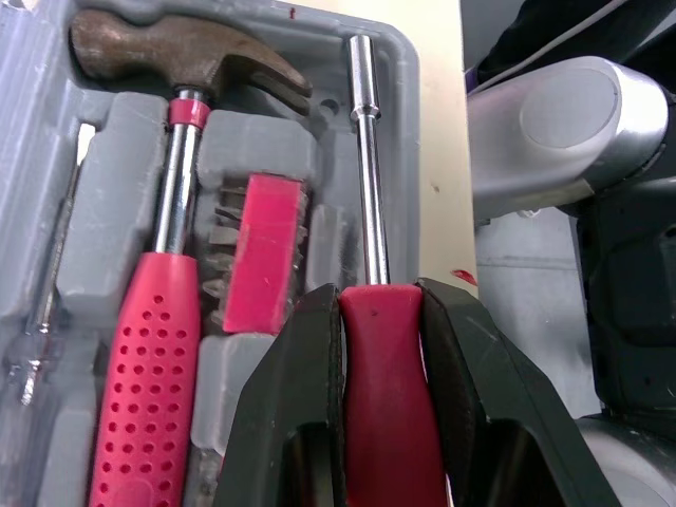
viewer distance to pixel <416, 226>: 12.6 centimeters.
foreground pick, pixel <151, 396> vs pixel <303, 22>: Pixel <151, 396>.
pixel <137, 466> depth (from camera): 9.8 centimeters.
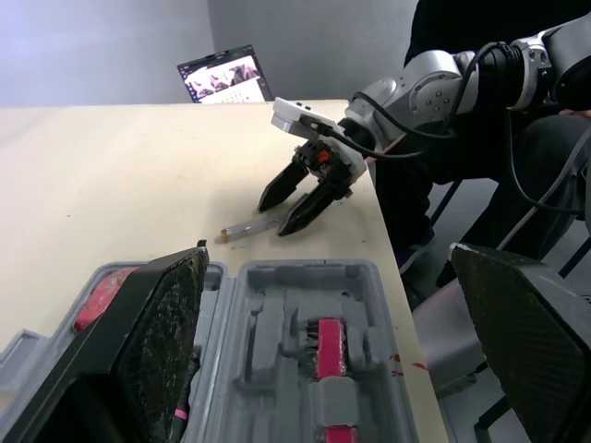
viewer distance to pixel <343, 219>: 39.2 centimeters.
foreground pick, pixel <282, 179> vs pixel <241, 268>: Pixel <241, 268>.
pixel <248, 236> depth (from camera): 37.0 centimeters.
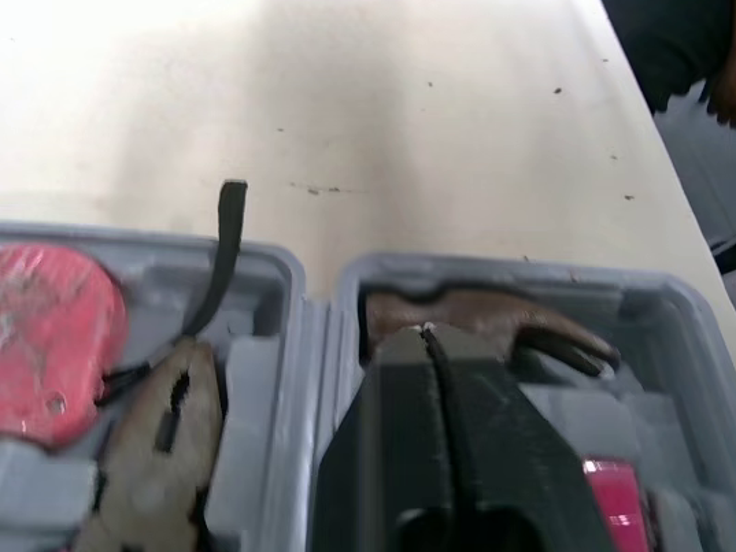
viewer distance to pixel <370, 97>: 24.5 centimeters.
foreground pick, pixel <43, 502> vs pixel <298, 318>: Pixel <43, 502>.
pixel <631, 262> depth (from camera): 20.1 centimeters.
